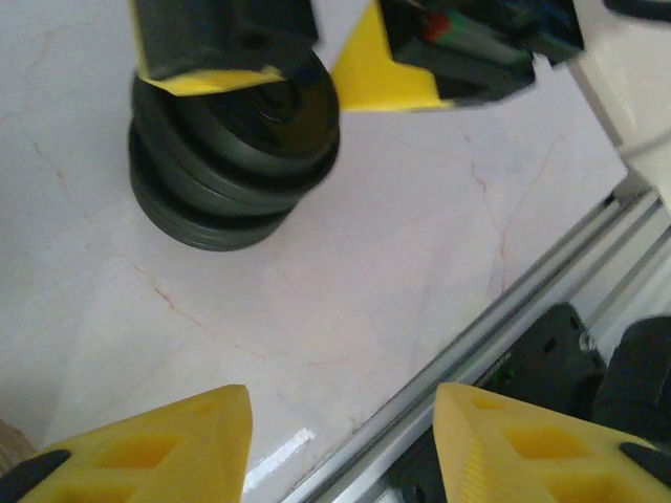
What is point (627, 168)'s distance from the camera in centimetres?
43.7

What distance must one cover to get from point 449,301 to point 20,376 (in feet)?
0.778

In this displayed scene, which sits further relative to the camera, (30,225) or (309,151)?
(30,225)

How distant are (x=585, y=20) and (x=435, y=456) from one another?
17.24 inches

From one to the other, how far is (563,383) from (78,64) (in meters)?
0.359

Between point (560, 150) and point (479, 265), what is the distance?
162 mm

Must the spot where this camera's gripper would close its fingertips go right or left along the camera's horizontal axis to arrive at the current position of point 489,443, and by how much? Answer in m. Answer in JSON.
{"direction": "right", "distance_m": 0.022}

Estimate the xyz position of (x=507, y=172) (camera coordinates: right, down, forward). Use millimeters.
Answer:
(141, -64, 336)

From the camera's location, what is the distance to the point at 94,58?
0.709 feet

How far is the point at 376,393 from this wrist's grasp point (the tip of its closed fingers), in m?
0.158

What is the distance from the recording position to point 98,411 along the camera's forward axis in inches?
7.17

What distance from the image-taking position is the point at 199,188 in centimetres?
16.2

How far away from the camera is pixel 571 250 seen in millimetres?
349

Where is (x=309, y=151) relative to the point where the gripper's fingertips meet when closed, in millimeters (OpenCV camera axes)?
(-12, -75, 71)

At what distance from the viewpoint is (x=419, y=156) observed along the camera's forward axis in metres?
0.298

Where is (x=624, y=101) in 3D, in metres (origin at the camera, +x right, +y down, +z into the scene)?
(0.296, -0.154, 0.418)

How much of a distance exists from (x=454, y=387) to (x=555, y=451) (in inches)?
0.87

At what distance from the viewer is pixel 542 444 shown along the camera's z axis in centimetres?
7.0

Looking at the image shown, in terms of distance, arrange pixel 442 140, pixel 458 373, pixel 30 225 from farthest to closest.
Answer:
1. pixel 442 140
2. pixel 458 373
3. pixel 30 225

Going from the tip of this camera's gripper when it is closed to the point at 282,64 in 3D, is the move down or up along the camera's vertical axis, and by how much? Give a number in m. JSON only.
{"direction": "up", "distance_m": 0.079}

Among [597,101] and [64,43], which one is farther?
[597,101]

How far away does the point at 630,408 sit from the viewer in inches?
6.82

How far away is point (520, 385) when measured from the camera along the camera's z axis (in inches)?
10.83

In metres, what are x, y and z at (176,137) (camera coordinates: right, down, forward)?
(-0.057, -0.041, 0.147)

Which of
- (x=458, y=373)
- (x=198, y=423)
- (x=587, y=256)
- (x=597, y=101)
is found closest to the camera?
(x=198, y=423)

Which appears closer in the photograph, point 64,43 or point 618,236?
point 64,43

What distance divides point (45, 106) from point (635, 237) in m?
0.478
